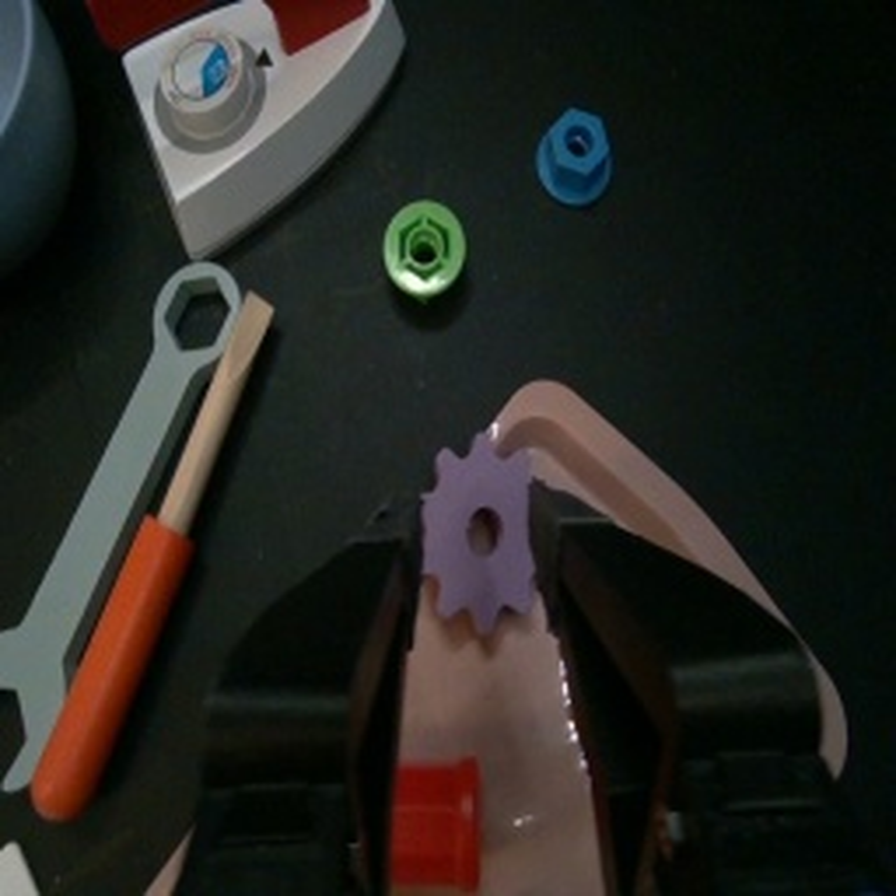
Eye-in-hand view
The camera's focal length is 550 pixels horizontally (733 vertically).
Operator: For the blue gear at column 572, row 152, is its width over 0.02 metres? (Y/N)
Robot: Y
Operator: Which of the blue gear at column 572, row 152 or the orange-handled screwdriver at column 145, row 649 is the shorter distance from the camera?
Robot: orange-handled screwdriver
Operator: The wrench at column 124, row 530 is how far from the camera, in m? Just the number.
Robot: 0.199
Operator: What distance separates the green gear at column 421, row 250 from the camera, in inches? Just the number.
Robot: 9.1
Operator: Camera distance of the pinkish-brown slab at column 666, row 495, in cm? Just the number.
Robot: 20.5
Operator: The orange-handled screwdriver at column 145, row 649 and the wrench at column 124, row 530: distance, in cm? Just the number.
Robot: 3.5
